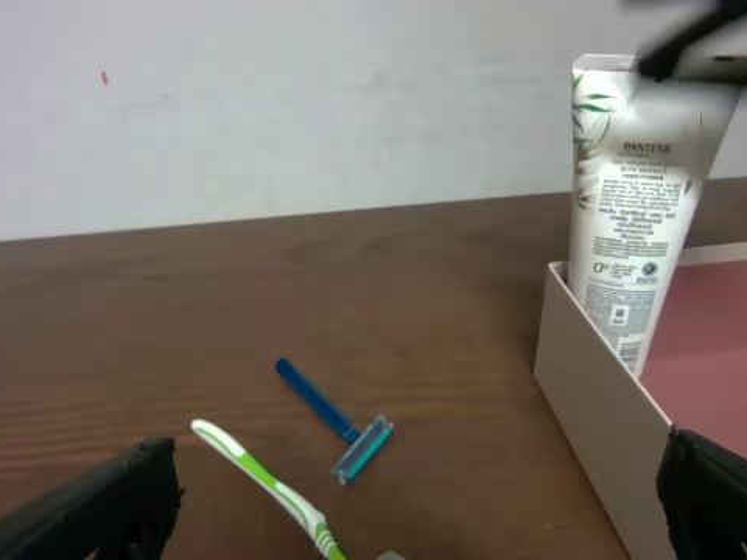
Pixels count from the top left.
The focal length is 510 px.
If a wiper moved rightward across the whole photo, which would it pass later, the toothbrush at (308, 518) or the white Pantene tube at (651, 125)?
The white Pantene tube

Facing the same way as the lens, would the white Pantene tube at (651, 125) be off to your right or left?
Right

